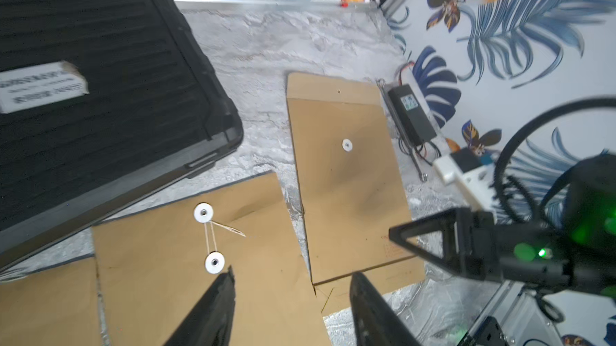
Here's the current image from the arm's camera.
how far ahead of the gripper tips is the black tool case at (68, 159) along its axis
126 millimeters.
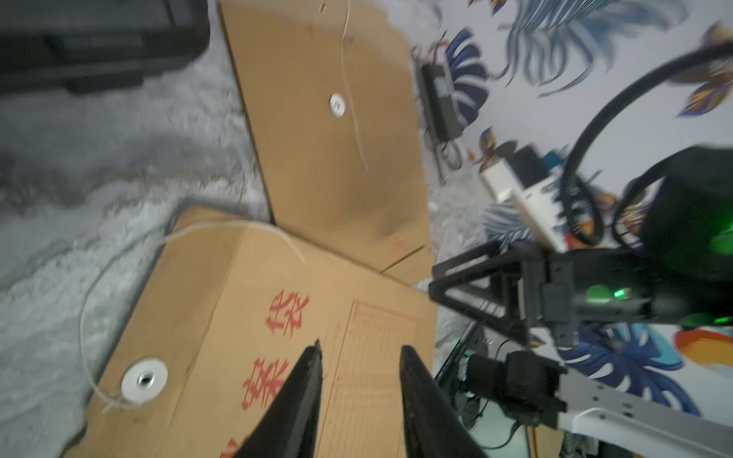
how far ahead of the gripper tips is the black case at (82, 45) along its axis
76 millimeters.
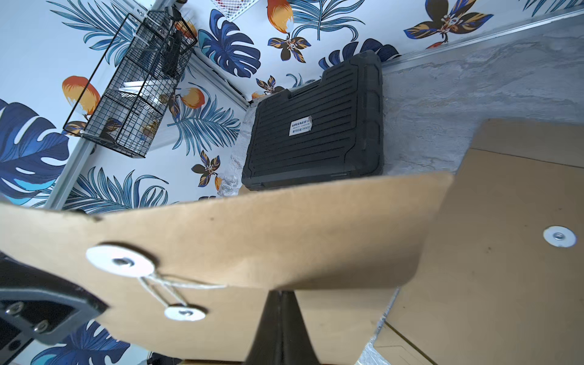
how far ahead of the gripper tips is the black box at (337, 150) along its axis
333 millimeters.
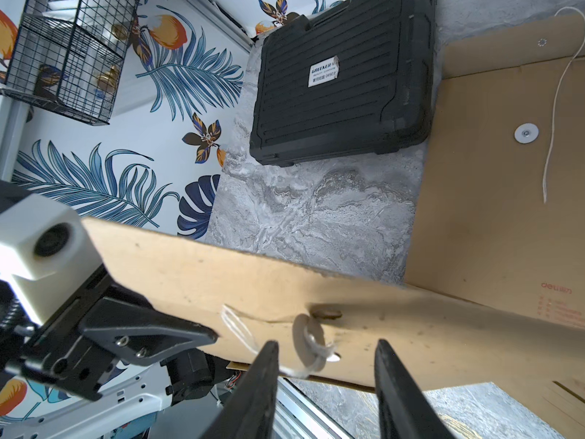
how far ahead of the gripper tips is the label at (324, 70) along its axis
435 millimeters.
